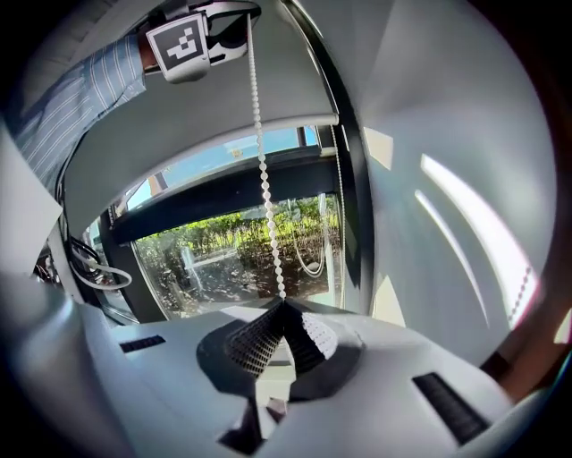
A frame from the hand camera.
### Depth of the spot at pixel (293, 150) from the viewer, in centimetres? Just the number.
24.7

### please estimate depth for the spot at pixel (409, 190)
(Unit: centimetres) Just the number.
12.8

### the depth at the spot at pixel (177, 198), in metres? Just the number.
0.273

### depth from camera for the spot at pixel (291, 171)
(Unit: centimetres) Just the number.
25.9

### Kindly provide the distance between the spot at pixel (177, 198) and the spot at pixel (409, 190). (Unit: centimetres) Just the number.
44.5

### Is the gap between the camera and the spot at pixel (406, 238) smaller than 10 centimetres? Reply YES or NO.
NO

